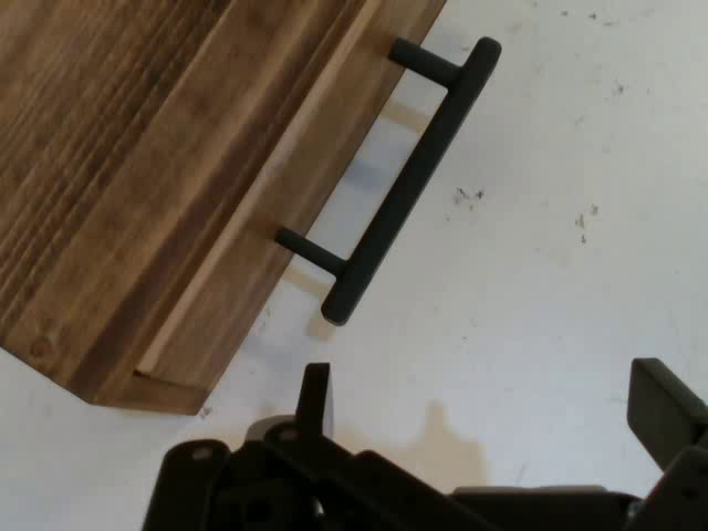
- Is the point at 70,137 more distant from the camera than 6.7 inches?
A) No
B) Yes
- B)
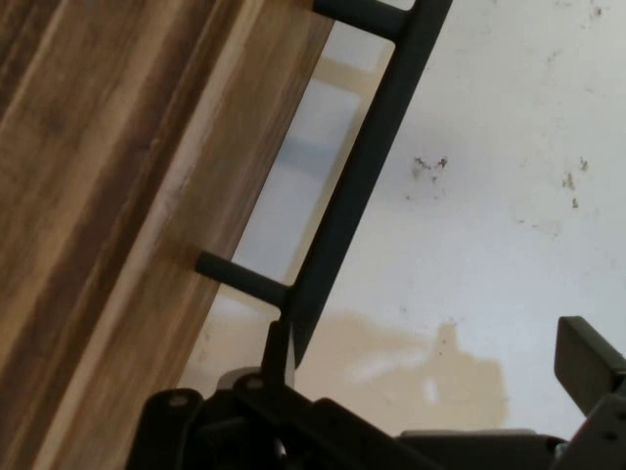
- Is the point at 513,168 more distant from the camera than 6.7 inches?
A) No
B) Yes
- B)
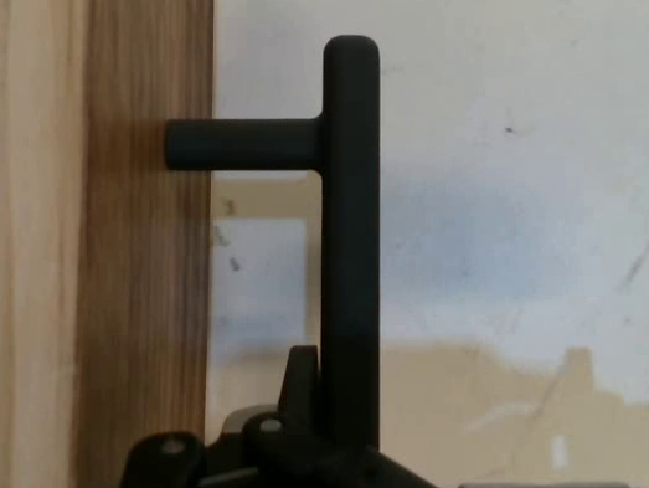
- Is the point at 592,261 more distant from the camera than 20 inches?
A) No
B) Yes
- A)
